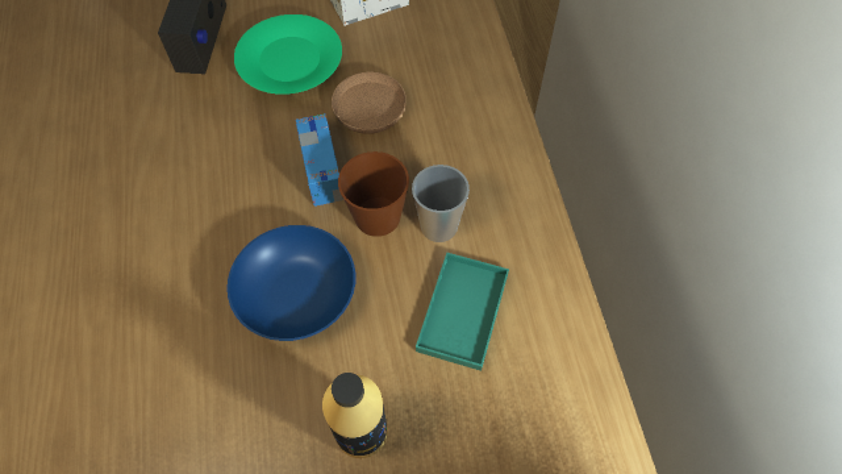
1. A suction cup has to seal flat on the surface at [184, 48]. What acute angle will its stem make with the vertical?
~90°
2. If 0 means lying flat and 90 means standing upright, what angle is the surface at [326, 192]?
~90°
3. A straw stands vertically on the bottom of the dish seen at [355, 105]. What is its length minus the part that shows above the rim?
~16 millimeters
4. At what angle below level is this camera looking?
~61°
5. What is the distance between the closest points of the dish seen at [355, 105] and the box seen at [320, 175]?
~23 millimeters
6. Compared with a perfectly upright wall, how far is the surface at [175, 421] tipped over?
~90°
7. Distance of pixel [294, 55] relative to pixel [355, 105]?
~141 millimeters
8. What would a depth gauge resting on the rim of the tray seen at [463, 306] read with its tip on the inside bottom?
~14 millimeters
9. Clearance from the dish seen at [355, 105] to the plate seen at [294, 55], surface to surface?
~22 millimeters
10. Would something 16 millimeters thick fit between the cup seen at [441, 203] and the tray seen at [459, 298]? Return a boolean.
True
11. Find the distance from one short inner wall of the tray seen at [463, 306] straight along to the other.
~129 millimeters
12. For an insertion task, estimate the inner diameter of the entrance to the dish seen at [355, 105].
~106 millimeters
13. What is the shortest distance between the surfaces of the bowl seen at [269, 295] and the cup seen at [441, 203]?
~99 millimeters
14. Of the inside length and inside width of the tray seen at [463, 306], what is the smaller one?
~78 millimeters
